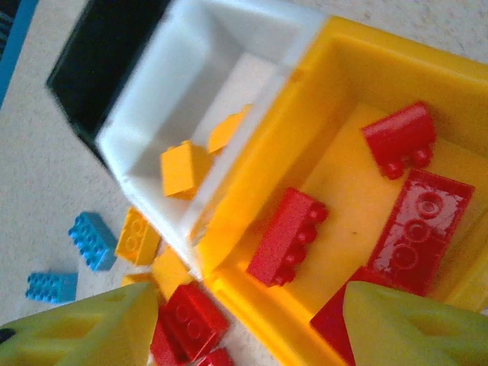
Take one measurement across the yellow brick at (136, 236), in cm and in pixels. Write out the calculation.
Physical span ≈ 3.8 cm
Endpoints: (121, 232), (158, 244)
Apparent span = √((158 - 121)² + (244 - 232)²) = 39 px
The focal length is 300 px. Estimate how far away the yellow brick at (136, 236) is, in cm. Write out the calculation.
Depth = focal length × physical span / apparent span = 300 × 3.8 / 39 = 29.2 cm
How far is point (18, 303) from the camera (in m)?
0.393
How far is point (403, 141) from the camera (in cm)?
15.6
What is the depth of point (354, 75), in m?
0.168
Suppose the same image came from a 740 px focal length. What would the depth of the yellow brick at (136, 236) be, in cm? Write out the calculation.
Depth = focal length × physical span / apparent span = 740 × 3.8 / 39 = 72.1 cm
